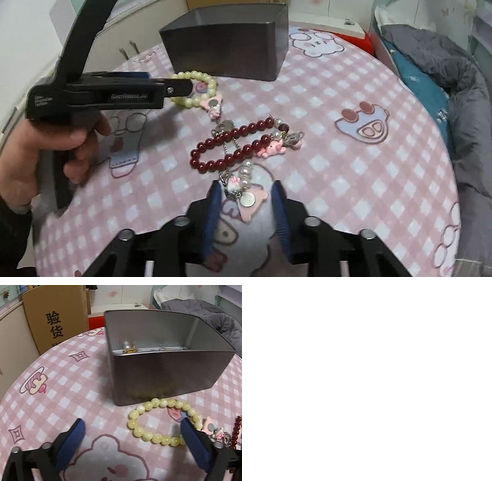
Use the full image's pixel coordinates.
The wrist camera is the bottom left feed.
The photo places the grey metal tin at (165, 373) at a depth of 4.0 inches.
From the lens, the cardboard box at (54, 319) is about 28.9 inches away.
The distance of the surface at (52, 311) from the surface at (54, 333) is about 7.2 inches.
The estimated depth of the surface at (171, 328) from the camera is 6.6 inches.
When the surface at (48, 364) and the surface at (122, 294) are compared by distance to the camera, the closer is the surface at (48, 364).
The photo places the surface at (64, 308) at a depth of 27.2 inches.
Seen from the camera, the surface at (132, 291) lies at a depth of 49.0 inches.
From the grey metal tin at (165, 373) to the cardboard box at (54, 319) it is 36.6 inches.
